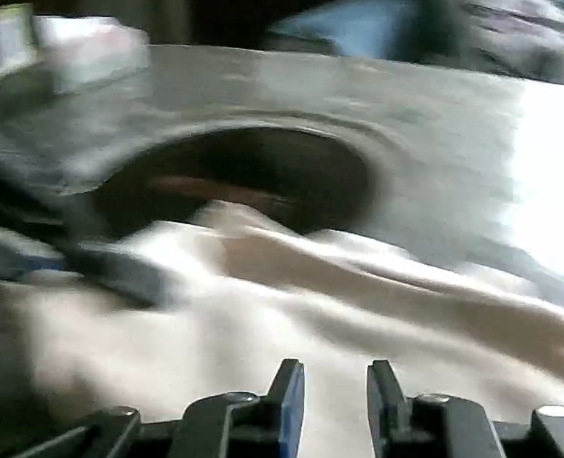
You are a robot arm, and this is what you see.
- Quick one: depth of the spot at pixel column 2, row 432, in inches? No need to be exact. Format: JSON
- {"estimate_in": 8}
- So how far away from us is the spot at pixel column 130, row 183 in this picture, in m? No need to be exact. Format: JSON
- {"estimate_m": 0.41}
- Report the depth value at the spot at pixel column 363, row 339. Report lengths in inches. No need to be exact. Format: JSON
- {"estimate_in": 8}
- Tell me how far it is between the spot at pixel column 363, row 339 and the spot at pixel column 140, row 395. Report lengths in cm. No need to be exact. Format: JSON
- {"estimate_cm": 9}
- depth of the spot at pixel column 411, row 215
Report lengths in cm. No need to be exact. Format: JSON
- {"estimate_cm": 34}
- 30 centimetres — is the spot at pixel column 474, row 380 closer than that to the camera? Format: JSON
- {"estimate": true}
